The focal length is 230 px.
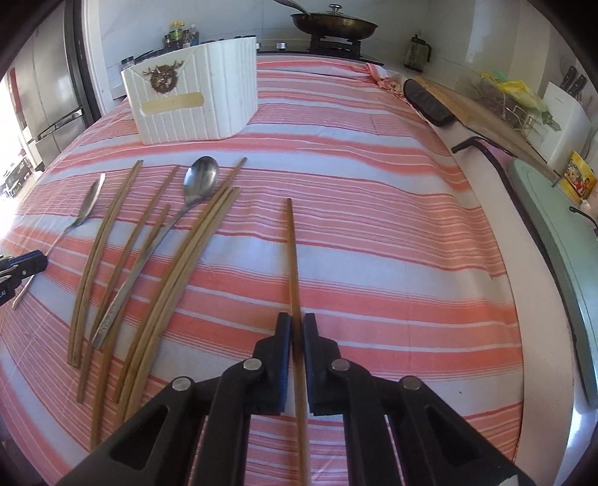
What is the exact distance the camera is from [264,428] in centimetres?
9.3

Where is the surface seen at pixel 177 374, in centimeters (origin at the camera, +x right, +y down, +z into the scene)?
(-6.6, 6.5, 10.5)

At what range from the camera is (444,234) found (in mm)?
163

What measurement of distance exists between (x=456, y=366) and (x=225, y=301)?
151 mm

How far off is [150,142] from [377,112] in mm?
348

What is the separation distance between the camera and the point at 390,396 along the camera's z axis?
6.5cm

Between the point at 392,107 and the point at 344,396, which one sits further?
the point at 392,107

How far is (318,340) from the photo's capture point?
94mm

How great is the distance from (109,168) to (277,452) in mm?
357

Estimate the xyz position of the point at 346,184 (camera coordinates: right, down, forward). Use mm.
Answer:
(46, -66, 193)

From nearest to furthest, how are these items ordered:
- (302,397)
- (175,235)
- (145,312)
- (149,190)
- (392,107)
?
1. (302,397)
2. (145,312)
3. (175,235)
4. (149,190)
5. (392,107)

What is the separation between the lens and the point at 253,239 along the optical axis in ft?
0.52

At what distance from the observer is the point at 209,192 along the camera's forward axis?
180mm

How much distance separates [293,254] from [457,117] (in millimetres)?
290

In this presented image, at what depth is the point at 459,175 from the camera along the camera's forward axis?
210 mm

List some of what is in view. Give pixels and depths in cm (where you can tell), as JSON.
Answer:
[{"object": "smaller spoon", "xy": [198, 181], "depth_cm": 17.5}, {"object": "frying pan", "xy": [332, 22]}, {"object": "single wooden chopstick", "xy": [292, 247], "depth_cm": 15.3}, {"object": "wooden board", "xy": [485, 126]}, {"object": "striped tablecloth", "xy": [373, 224], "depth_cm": 16.8}, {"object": "dish rack", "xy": [512, 101]}]

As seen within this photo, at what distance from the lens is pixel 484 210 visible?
16.9 cm

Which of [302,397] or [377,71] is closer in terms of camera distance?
[302,397]
